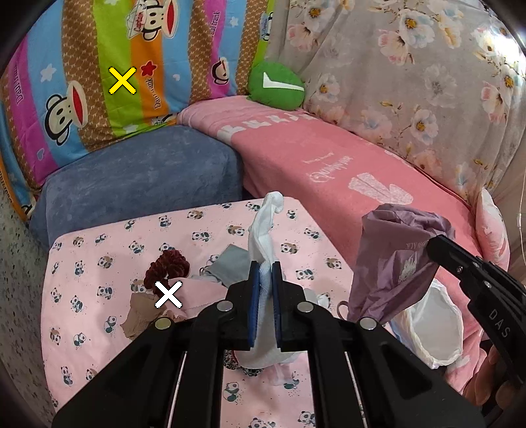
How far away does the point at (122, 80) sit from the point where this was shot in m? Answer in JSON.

{"answer_m": 0.456}

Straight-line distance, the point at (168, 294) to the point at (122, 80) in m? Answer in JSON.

{"answer_m": 0.724}

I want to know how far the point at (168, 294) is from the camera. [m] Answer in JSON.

{"answer_m": 0.276}

